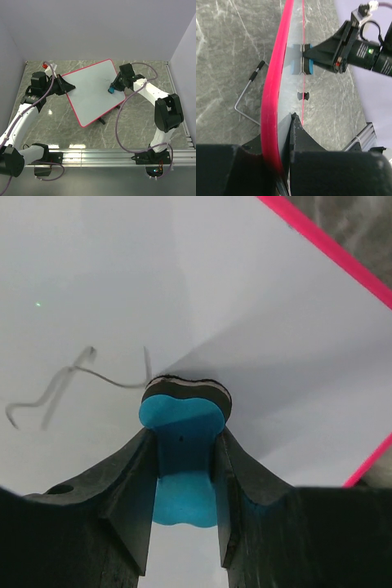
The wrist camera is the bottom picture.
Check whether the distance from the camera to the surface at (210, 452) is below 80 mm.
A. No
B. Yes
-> A
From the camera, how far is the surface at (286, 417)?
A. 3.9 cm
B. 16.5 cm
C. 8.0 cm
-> B
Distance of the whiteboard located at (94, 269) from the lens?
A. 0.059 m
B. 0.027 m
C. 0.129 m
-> C
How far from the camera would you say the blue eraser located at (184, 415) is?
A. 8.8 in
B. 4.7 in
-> B
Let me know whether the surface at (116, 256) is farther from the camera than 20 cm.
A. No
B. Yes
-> A
